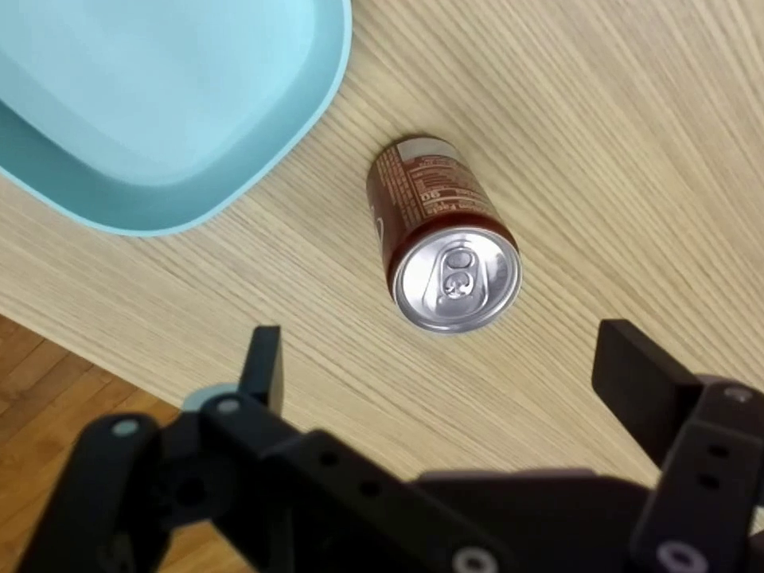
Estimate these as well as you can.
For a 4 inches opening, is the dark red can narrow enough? yep
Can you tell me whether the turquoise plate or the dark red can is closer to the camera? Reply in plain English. The closer one is the dark red can.
